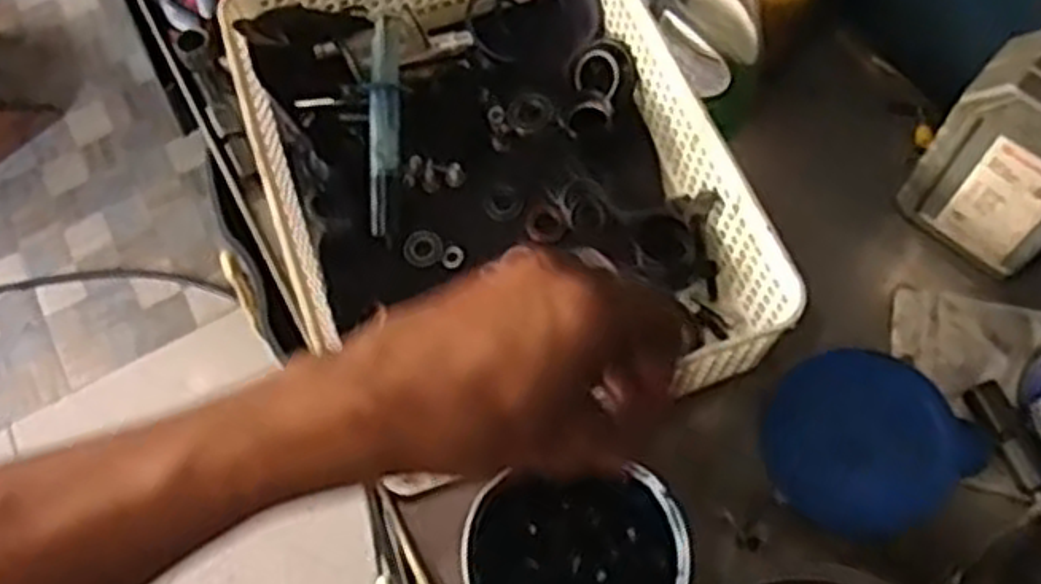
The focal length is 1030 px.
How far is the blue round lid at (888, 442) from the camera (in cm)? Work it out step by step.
Opposite edges: (788, 370), (933, 515)
Actual size ≈ 11.5 cm
Apparent size = √((933 − 788)² + (515 − 370)²) = 205 px
Distance from the camera = focal length × actual size / apparent size = 1030 × 11.5 / 205 = 57.8 cm
